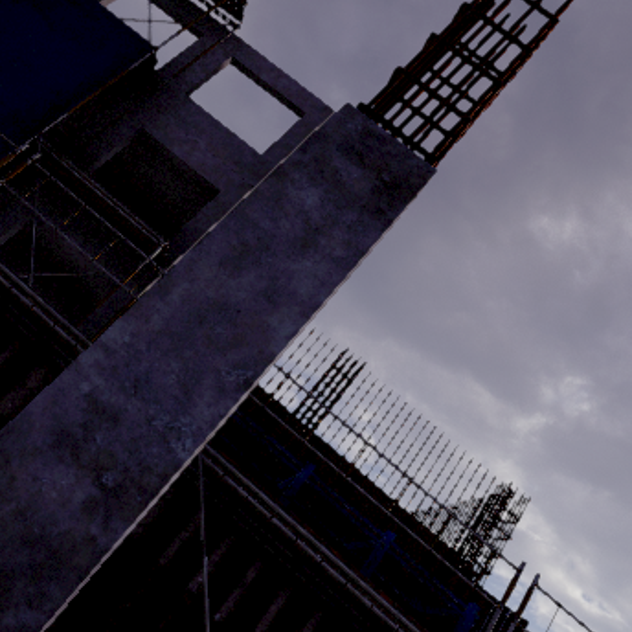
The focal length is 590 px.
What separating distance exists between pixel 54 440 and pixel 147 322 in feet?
2.00

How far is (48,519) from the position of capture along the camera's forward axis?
1985mm

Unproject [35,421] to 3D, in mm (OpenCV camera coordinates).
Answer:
(-1077, 406, 2100)

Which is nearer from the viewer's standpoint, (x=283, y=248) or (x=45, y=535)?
(x=45, y=535)

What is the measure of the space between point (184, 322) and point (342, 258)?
0.83m

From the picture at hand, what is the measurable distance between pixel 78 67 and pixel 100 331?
6.59m

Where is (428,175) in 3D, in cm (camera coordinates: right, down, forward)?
(55, -72, 320)

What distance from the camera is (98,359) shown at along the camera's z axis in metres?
2.27

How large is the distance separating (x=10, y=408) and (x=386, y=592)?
7.03 metres

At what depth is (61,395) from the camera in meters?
2.17

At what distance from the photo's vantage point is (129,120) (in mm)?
15819

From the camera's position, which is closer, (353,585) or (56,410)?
(56,410)

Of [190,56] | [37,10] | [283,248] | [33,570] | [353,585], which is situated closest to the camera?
[33,570]

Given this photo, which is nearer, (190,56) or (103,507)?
(103,507)

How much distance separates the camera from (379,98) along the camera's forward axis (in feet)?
11.2

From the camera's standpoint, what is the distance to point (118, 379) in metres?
2.27

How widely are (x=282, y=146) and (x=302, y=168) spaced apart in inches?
579

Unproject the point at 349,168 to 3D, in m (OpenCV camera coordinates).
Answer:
(0.15, -0.74, 3.07)

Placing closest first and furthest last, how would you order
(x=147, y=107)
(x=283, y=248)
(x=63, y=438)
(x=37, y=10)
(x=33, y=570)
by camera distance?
(x=33, y=570) → (x=63, y=438) → (x=283, y=248) → (x=37, y=10) → (x=147, y=107)

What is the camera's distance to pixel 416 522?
45.5ft

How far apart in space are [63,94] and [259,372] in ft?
44.6

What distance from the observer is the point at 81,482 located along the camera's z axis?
2.07 m

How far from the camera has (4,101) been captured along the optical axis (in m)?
12.9
